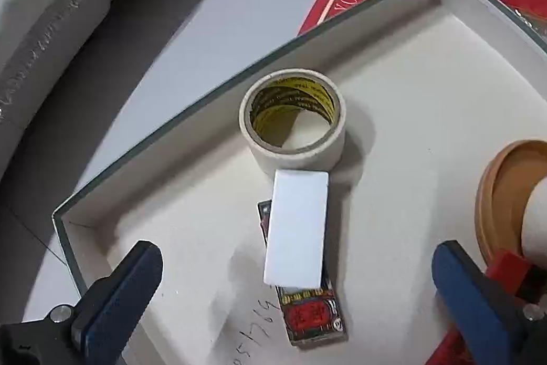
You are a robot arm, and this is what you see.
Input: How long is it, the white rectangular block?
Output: roughly 5 cm
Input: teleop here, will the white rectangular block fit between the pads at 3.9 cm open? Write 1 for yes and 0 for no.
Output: 1
